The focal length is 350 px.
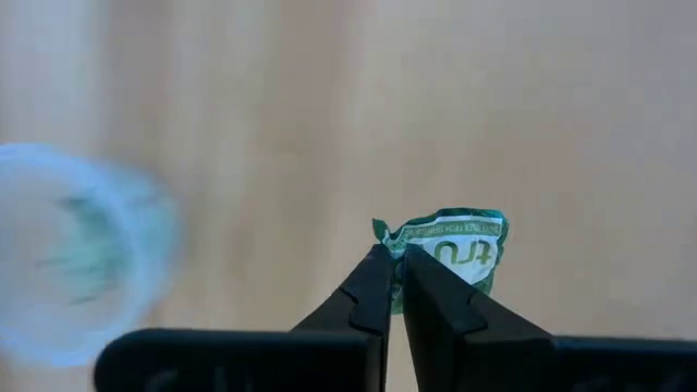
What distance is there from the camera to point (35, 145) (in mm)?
215

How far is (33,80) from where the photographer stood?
20.7cm

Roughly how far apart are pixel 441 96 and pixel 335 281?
112 mm

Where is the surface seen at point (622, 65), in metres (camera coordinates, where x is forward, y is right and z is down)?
(0.154, 0.119, -0.059)

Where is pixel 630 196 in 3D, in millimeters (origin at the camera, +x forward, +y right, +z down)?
(163, 130, -1)

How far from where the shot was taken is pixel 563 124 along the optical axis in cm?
16.3

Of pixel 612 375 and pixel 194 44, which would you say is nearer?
pixel 612 375

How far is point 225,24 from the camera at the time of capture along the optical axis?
0.181 metres

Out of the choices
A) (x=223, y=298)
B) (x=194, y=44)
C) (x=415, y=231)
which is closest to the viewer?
(x=415, y=231)

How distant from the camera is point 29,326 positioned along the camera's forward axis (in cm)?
17.8

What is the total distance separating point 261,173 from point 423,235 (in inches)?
4.59

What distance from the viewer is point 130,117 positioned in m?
0.200

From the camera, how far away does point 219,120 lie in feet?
0.628

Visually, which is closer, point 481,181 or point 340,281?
point 481,181

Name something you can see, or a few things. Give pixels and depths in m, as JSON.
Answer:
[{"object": "green-and-white sachet", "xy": [455, 249], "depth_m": 0.104}]

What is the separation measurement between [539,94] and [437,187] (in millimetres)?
63

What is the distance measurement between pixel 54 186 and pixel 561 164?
254 mm

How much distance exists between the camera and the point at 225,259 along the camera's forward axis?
207 millimetres
